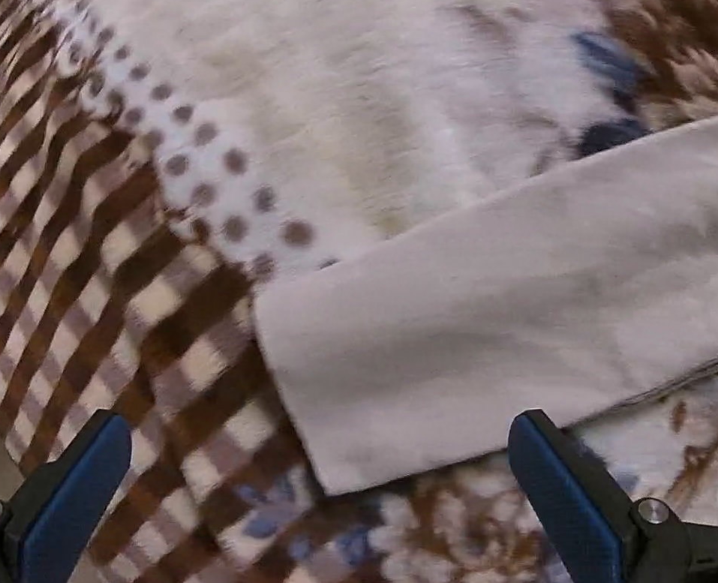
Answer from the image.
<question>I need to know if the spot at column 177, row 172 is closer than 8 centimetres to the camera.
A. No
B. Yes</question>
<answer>A. No</answer>
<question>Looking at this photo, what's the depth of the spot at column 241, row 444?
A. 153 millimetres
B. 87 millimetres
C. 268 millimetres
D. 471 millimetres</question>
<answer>A. 153 millimetres</answer>
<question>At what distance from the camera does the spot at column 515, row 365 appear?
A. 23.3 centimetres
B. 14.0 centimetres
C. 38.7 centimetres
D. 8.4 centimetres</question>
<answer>B. 14.0 centimetres</answer>
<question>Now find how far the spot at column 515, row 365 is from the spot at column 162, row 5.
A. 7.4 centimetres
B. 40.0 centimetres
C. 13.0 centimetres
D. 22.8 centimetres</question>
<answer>D. 22.8 centimetres</answer>
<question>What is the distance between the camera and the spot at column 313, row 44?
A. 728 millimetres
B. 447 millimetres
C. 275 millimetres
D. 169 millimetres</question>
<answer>D. 169 millimetres</answer>
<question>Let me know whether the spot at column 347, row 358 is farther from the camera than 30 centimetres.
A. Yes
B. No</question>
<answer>B. No</answer>
